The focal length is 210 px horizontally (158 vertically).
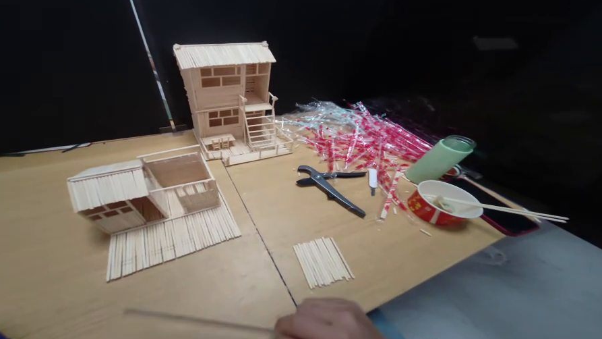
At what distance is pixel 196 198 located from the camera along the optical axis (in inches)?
15.02

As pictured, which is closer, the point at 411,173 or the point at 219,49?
the point at 219,49

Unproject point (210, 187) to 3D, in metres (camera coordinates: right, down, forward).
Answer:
(-0.170, 0.047, 0.390)

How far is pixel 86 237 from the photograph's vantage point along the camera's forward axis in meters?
0.335

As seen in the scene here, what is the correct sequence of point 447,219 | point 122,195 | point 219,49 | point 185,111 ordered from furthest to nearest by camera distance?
point 185,111
point 447,219
point 219,49
point 122,195

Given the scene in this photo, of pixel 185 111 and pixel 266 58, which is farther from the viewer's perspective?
pixel 185 111

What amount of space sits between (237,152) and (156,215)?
0.274 metres

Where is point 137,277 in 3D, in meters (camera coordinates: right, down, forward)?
(-0.250, 0.221, 0.320)

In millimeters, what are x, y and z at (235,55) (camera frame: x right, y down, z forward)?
(-136, -323, 401)

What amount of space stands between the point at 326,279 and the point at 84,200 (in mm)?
399

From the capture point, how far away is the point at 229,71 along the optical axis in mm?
413

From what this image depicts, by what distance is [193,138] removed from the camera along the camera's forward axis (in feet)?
1.955

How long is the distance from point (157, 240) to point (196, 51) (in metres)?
0.484

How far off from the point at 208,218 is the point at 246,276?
140 millimetres

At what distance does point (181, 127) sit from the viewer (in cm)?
59.4

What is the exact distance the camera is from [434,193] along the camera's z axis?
0.506m

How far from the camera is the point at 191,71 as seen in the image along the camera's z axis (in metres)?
0.373

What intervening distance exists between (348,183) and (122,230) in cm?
48.7

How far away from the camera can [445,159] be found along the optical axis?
0.525 metres

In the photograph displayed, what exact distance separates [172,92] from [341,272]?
2.068 feet

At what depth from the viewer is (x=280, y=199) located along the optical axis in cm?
48.2

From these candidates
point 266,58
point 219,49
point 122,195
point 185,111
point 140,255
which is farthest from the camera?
point 185,111

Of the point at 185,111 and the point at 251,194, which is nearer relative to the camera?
the point at 251,194
